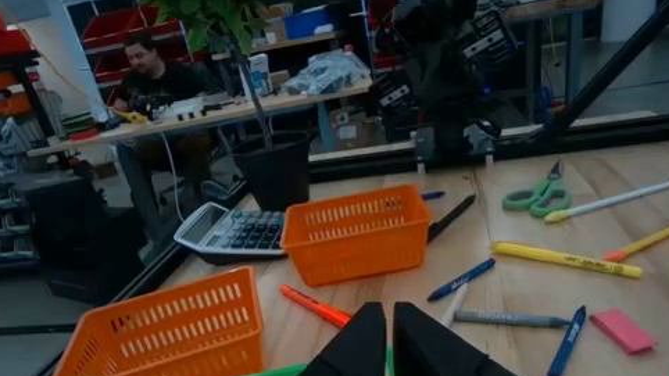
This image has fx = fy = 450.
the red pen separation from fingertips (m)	0.31
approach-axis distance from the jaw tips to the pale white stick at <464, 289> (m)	0.29
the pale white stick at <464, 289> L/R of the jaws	right
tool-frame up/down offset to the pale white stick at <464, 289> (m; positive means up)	-0.12
